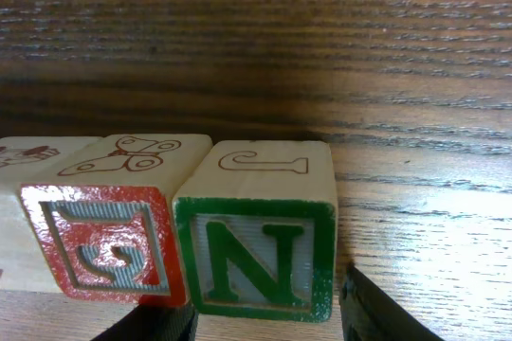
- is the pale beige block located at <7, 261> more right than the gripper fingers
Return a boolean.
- False
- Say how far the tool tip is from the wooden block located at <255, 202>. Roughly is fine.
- ~5 cm
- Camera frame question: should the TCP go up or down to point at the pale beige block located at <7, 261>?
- Up
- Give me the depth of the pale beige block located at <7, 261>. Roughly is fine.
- ~7 cm
